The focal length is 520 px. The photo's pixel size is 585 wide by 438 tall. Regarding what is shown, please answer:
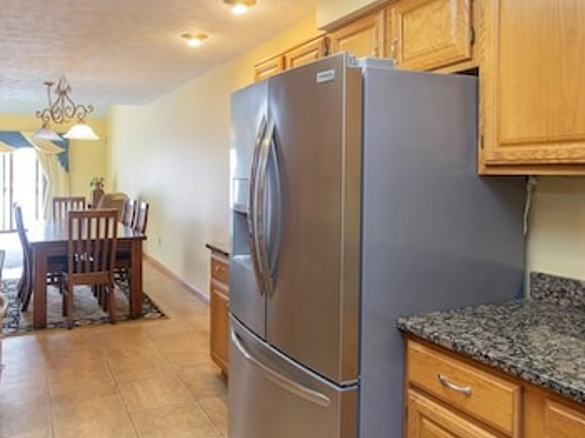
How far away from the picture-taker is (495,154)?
5.81ft

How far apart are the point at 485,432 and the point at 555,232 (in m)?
0.81

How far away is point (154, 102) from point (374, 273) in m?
6.01

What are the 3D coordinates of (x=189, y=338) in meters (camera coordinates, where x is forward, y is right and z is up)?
(4.11, -0.84, -0.97)

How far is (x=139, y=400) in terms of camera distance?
9.75 feet

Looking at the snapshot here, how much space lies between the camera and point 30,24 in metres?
3.29

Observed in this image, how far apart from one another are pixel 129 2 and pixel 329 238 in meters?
2.13

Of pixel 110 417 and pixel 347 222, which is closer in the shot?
pixel 347 222

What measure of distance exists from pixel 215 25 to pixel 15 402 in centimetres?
267

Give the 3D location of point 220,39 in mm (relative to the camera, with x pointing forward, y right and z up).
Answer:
(3835, -545, 1341)

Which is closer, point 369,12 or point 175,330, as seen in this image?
point 369,12

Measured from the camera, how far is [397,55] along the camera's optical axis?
211cm

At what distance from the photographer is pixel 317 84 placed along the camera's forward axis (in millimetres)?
1691

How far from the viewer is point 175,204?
6.26 meters

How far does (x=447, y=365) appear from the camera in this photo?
5.15 ft

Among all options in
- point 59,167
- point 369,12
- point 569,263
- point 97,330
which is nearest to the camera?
point 569,263

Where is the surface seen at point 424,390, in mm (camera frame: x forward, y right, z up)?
(1656, 399, -531)

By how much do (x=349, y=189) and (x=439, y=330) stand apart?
500mm

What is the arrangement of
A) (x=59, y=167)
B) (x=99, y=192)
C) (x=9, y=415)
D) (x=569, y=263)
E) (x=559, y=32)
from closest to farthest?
1. (x=559, y=32)
2. (x=569, y=263)
3. (x=9, y=415)
4. (x=99, y=192)
5. (x=59, y=167)

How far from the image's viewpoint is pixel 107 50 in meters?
4.07

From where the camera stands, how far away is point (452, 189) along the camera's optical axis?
181 cm

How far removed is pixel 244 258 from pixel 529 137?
1.15 m

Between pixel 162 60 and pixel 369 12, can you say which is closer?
pixel 369 12
